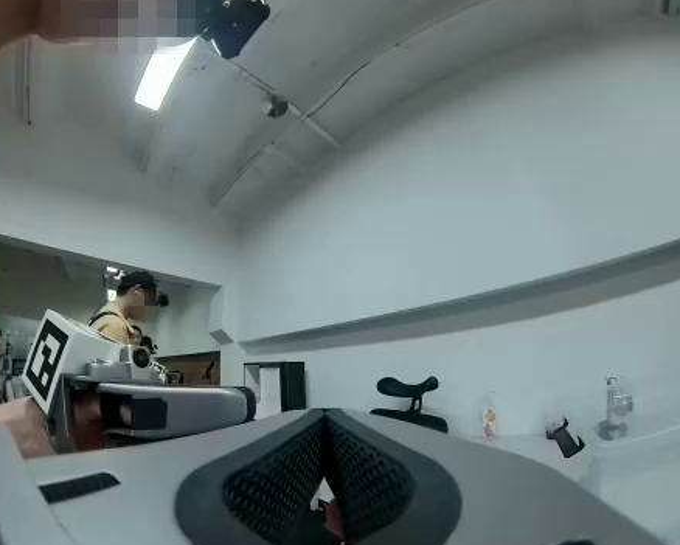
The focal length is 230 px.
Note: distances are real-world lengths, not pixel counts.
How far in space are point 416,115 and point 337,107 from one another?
62.7cm

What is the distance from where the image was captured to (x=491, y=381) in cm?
99.6

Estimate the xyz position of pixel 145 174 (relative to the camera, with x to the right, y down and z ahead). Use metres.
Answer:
(-2.125, -1.146, 2.066)

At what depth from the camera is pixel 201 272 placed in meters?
2.304

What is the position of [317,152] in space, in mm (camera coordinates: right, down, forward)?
(-205, -1139, 2128)

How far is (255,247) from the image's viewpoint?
248.4cm

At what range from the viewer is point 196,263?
7.528 ft

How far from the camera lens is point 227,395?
0.122 m

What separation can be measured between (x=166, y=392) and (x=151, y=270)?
251.7 centimetres

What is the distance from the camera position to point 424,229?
51.43 inches

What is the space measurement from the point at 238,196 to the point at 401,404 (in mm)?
2632

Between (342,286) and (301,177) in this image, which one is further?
(301,177)

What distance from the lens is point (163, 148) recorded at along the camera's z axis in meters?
1.854

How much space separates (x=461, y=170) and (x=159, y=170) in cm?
282.0

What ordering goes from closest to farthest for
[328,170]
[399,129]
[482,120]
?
[482,120] → [399,129] → [328,170]

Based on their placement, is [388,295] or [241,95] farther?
[241,95]

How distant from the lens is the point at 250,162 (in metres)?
2.079

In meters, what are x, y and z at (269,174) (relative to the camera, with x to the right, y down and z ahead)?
(-0.723, -1.030, 2.324)

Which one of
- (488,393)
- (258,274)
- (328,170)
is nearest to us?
(488,393)

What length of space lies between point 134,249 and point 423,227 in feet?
8.233

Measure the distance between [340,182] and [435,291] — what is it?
3.843 feet

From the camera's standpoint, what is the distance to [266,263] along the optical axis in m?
2.266

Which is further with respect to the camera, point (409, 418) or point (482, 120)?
point (482, 120)
